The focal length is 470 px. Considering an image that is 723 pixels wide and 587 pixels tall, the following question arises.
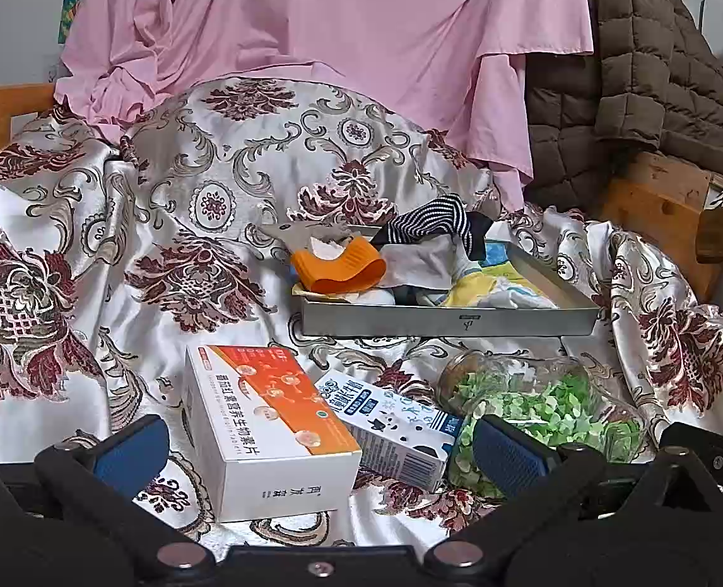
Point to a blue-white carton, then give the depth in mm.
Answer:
[392,426], 309 mm

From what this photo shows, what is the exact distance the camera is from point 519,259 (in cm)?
69.1

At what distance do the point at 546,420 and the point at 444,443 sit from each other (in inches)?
3.00

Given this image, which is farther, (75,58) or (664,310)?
(75,58)

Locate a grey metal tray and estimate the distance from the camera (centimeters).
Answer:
[448,322], 46.7 centimeters

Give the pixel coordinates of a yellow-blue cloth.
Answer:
(489,285)

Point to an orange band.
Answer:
(337, 267)

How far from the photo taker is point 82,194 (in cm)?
39.2

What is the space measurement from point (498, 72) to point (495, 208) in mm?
288

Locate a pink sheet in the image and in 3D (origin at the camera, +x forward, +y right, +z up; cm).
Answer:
(347, 9), at (100.2, -2.0, 69.2)

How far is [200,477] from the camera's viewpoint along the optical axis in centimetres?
23.9

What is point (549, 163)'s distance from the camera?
0.86m

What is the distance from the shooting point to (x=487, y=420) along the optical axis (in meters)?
0.14

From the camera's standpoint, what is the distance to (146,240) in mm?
509

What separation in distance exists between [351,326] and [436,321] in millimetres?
85

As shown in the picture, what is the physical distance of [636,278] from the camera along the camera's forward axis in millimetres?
572

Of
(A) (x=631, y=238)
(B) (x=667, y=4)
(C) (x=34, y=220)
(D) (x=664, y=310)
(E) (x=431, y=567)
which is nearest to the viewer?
(E) (x=431, y=567)

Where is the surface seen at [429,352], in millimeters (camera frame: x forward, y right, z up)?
(439, 65, -55)

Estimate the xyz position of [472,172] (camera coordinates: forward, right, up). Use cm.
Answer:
(81.2, 20.0, 21.6)

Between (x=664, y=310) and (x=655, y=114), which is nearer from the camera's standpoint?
(x=664, y=310)

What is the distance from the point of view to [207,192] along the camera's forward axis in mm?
603

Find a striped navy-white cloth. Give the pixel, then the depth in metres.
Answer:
[433, 226], 0.500 metres

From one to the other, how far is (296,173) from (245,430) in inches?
20.36
